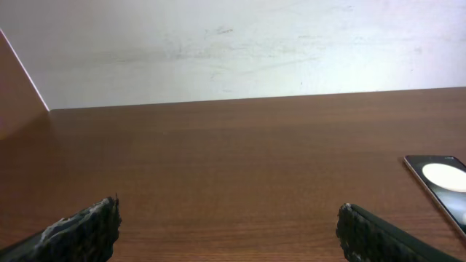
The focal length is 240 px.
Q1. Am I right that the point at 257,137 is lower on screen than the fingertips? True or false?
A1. false

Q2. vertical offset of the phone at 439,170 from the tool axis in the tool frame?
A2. down 0.127 m

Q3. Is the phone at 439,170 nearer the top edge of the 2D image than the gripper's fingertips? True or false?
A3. true

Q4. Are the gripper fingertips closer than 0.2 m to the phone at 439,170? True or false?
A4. false

